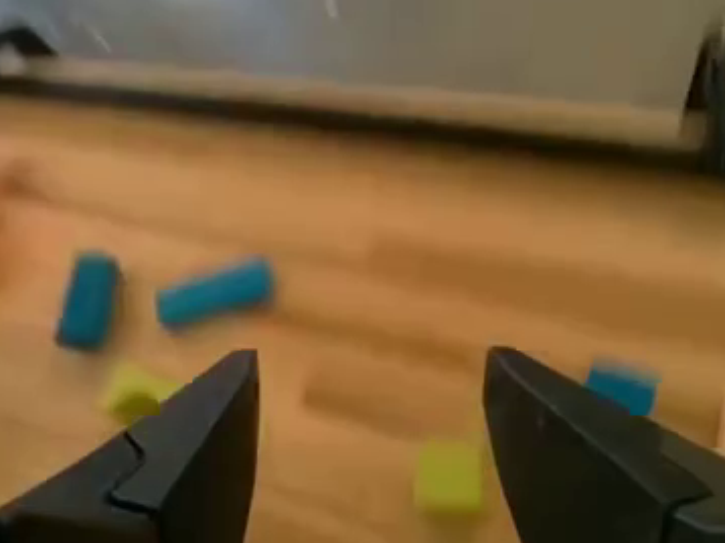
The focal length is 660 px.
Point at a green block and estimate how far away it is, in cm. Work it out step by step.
Position in the image: (448, 477)
Endpoints: (448, 442), (448, 513)
Span in pixels = 513 - 442 = 71 px
Real span ≈ 3.4 cm
Distance = focal length × real span / span in pixels = 660 × 3.4 / 71 = 31.6 cm
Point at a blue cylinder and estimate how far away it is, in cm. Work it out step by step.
Position in the image: (235, 288)
Endpoints: (159, 314), (272, 276)
Span in pixels = √((272 - 159)² + (314 - 276)²) = 119 px
Real span ≈ 7.8 cm
Distance = focal length × real span / span in pixels = 660 × 7.8 / 119 = 43.3 cm
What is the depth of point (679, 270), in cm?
35.0
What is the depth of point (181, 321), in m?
0.42
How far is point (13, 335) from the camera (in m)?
0.47
